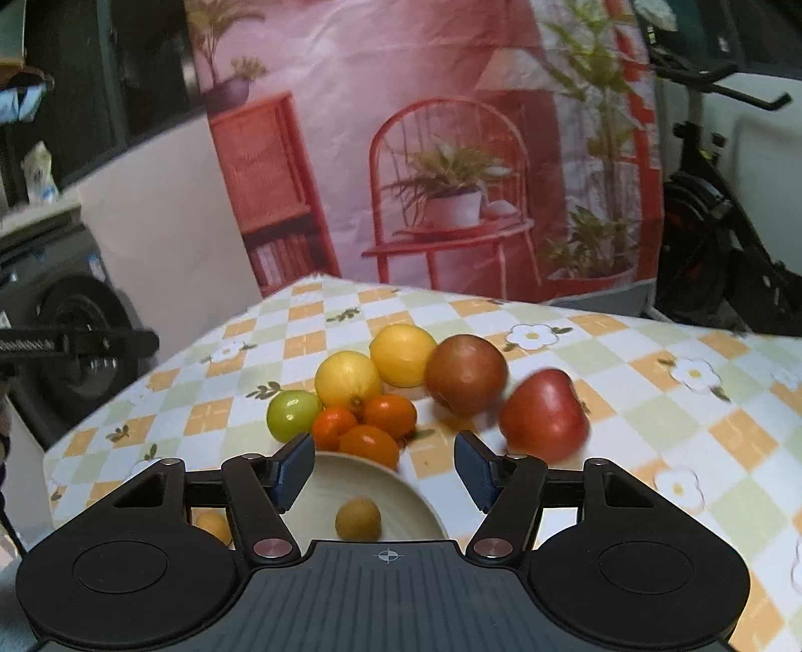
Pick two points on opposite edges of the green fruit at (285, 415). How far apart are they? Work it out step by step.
Real span ≈ 4.7 cm
Edges: (267, 425), (318, 400)
Span in pixels = √((318 − 267)² + (425 − 400)²) = 57 px
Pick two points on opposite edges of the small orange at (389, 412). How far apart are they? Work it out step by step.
Real span ≈ 4.0 cm
Edges: (368, 401), (414, 425)
Span in pixels = √((414 − 368)² + (425 − 401)²) = 52 px
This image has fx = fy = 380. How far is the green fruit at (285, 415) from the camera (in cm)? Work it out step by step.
Distance = focal length × real span / span in pixels = 380 × 4.7 / 57 = 31.3 cm
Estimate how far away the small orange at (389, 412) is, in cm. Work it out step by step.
Distance = focal length × real span / span in pixels = 380 × 4.0 / 52 = 29.2 cm
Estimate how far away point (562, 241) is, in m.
0.940
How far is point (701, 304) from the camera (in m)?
0.900
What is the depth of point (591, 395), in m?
0.280
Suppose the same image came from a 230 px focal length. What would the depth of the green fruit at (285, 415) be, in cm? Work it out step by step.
Distance = focal length × real span / span in pixels = 230 × 4.7 / 57 = 19.0 cm
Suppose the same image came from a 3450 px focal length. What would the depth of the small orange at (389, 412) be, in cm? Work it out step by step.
Distance = focal length × real span / span in pixels = 3450 × 4.0 / 52 = 265.4 cm
